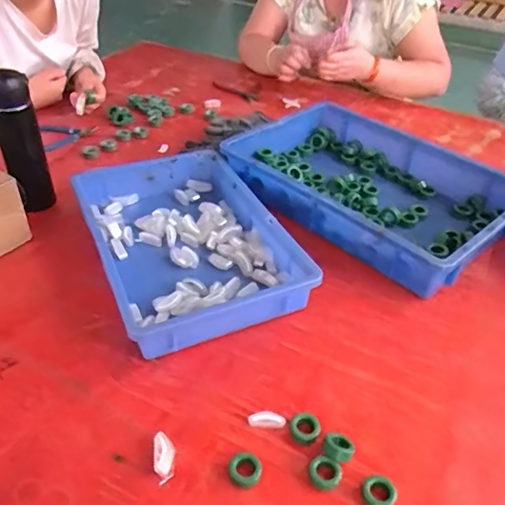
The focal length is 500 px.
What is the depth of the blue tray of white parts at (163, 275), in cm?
72.2
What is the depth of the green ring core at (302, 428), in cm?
51.3
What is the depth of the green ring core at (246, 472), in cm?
48.1
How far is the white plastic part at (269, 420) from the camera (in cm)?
52.4
